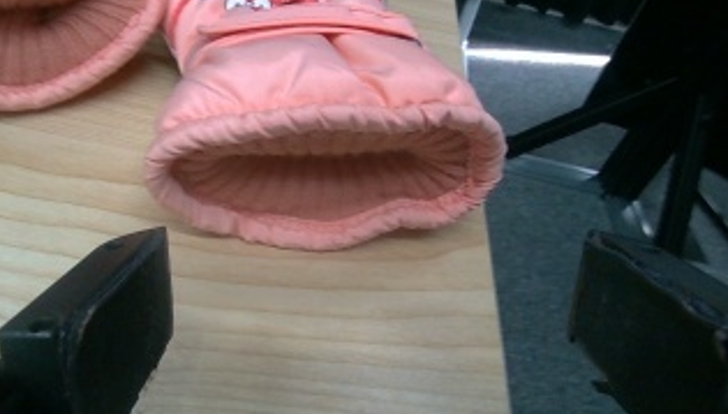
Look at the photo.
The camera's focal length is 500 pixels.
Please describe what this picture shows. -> Two pink padded items with gathered, open cuffs lie on a light wooden surface, with dark gripper jaws in the foreground and a grey floor to the right.
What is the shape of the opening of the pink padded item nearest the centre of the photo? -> A wide, flattened oval
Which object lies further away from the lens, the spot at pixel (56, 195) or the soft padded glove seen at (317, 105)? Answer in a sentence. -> As for the spot at pixel (56, 195) and the soft padded glove seen at (317, 105), the farther away is the spot at pixel (56, 195).
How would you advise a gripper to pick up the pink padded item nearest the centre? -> Grasp the soft fabric gently but firmly, as it will compress under the jaws.
